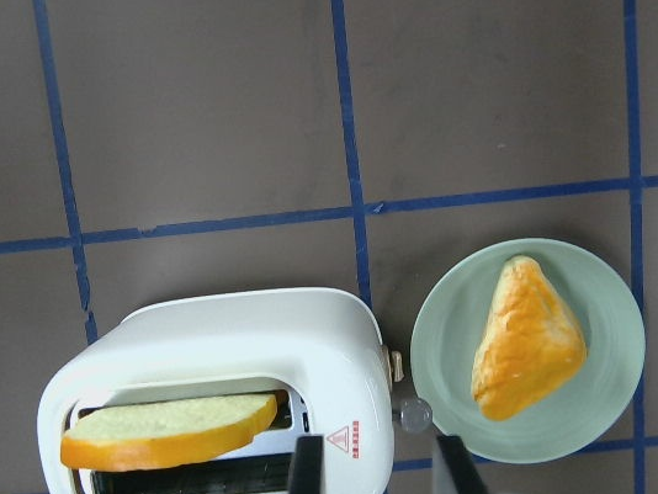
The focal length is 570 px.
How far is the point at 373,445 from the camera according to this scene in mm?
348

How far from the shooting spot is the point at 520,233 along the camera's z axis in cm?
49.2

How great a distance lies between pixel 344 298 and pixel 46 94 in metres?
0.30

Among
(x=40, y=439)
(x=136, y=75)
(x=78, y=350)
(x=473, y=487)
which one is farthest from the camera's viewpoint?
(x=78, y=350)

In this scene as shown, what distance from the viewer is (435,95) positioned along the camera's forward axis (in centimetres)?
47.8

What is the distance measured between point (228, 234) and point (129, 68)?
15.9 centimetres

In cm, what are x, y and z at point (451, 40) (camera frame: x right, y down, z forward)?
(10.1, -17.1, 47.1)

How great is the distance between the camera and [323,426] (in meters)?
0.35

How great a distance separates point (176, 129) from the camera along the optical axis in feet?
1.59

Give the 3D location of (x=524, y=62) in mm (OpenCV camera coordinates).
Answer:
(162, -153, 472)

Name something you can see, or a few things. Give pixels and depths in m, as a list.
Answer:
- knob (415, 415): 0.370 m
- toaster (223, 338): 0.363 m

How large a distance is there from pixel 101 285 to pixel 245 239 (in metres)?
0.14

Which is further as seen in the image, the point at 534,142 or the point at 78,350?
the point at 78,350

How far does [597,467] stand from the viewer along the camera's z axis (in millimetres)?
520

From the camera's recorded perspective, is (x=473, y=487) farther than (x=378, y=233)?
No

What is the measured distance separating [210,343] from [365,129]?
0.23m

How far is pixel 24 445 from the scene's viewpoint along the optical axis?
1.738 ft

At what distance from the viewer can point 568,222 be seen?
0.49 meters
